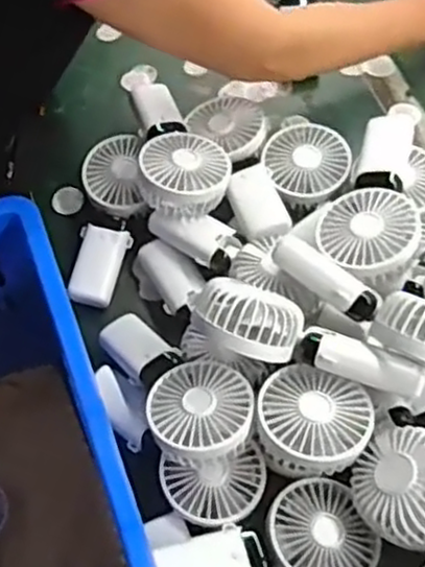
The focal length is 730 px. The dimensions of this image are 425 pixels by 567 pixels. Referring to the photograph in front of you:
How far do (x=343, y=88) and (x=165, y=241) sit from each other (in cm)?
28.8

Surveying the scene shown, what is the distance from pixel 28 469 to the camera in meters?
0.938

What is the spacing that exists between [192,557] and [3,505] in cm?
37.2

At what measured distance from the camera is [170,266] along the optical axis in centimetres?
70.7

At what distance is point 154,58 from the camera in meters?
0.871

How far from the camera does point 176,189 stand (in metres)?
0.688

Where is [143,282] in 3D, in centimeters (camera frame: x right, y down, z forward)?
(-7.2, -0.1, 73.4)

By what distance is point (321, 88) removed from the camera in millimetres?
841

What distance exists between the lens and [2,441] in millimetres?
956

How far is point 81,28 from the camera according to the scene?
72.8 centimetres

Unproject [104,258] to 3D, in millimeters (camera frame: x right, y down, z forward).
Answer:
(-109, -25, 721)

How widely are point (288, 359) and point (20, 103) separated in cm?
38.7

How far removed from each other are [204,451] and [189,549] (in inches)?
3.26

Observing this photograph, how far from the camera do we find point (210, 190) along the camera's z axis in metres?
0.684

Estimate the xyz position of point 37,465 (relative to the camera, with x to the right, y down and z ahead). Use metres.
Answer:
(-0.234, 0.242, 0.940)

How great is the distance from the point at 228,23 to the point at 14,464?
0.617 metres

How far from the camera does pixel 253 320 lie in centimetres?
57.1

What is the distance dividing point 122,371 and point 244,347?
13.0cm
